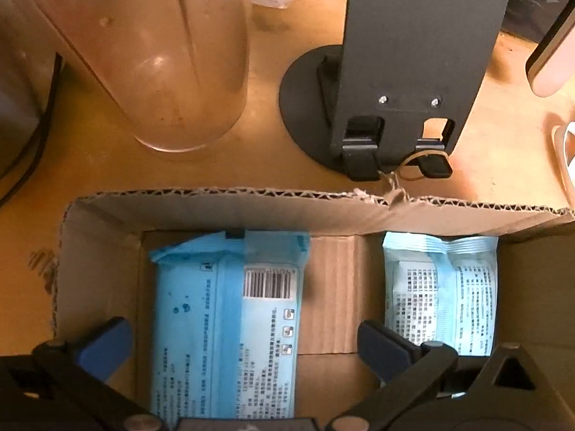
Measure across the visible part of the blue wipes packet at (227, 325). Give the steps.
True span ≈ 6.7 cm
Edges: (153, 326), (299, 325)
Span in pixels = √((299 − 153)² + (326 − 325)²) = 146 px
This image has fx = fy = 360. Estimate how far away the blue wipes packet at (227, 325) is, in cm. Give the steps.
Distance from the camera = focal length × true span / span in pixels = 360 × 6.7 / 146 = 16.5 cm
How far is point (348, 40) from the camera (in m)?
0.100
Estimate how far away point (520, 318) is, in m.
0.148
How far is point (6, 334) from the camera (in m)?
0.169
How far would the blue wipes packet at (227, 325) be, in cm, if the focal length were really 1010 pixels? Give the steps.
Distance from the camera = focal length × true span / span in pixels = 1010 × 6.7 / 146 = 46.3 cm
